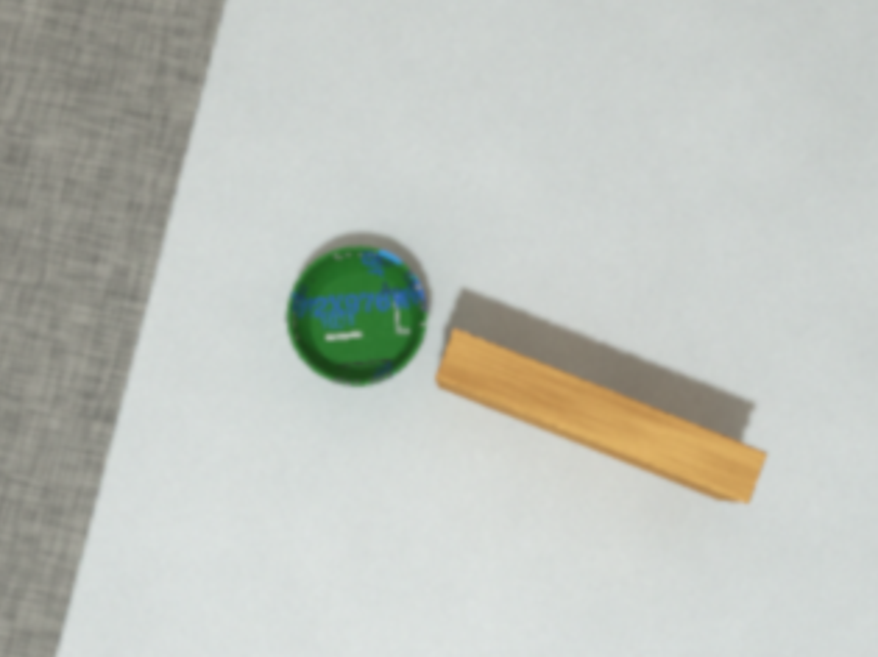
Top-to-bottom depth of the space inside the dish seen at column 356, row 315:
0.021 m
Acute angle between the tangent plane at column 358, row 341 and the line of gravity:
90 degrees
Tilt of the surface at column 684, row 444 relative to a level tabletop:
0 degrees
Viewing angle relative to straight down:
7 degrees
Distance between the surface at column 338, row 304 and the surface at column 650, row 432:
0.164 m
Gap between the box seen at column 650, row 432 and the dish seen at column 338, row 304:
0.013 m
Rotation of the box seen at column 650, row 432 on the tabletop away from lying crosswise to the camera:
22 degrees
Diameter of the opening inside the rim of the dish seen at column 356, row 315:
0.061 m
